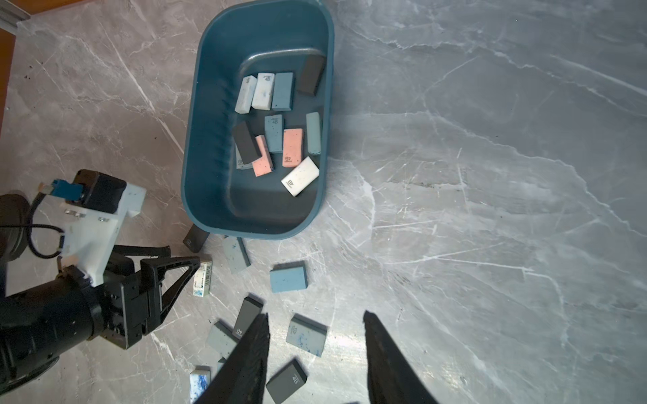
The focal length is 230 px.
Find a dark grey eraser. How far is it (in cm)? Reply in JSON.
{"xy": [286, 382], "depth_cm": 26.3}
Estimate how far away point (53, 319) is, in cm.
17.4
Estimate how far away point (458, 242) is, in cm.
24.2
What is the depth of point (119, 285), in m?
0.198
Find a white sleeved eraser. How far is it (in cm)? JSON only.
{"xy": [302, 175], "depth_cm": 27.4}
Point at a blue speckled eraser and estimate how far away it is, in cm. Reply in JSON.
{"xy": [306, 335], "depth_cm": 26.2}
